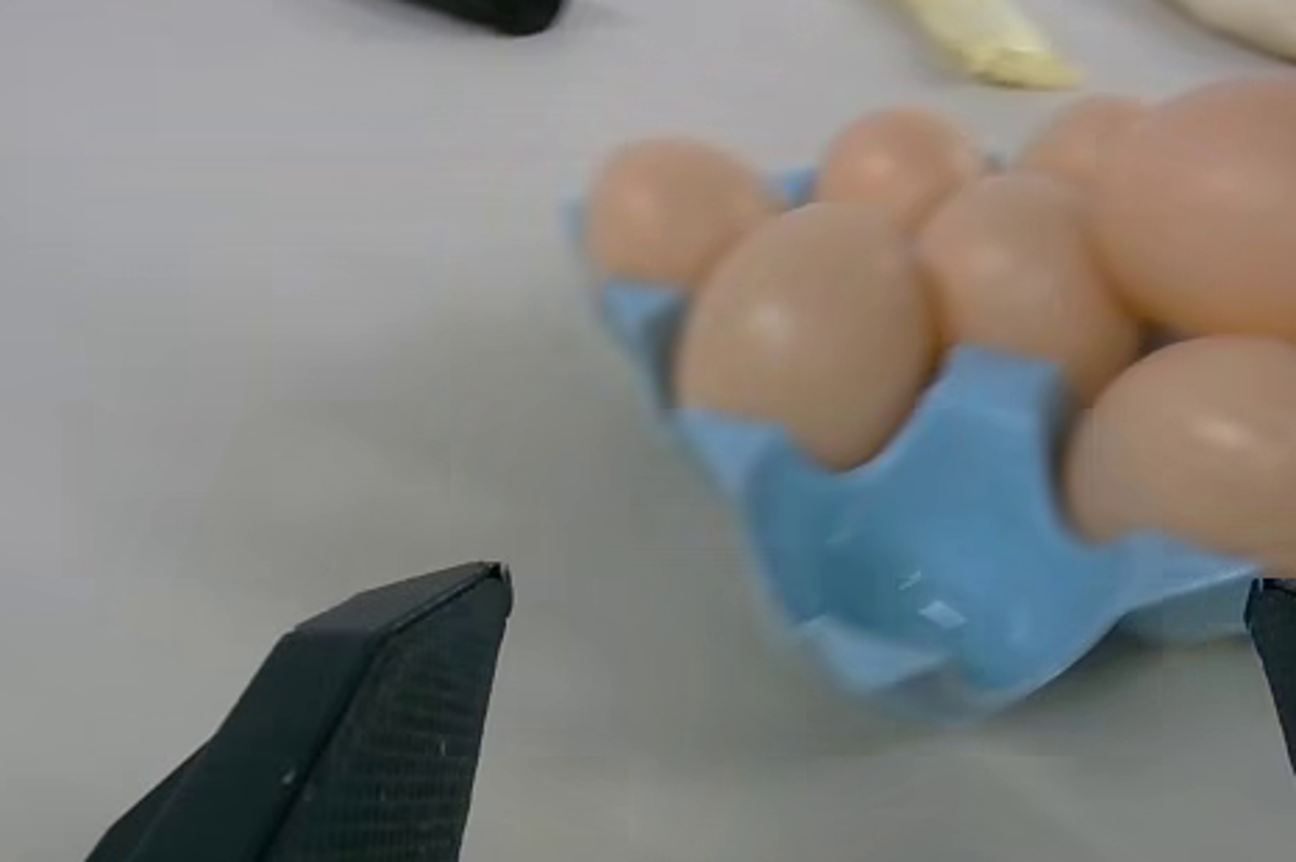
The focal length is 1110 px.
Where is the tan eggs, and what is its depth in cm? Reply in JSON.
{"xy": [810, 326], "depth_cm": 17.0}
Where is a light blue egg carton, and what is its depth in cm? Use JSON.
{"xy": [921, 549], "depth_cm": 16.3}
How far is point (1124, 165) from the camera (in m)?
0.16
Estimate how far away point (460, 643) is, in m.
0.09
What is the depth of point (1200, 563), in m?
0.15
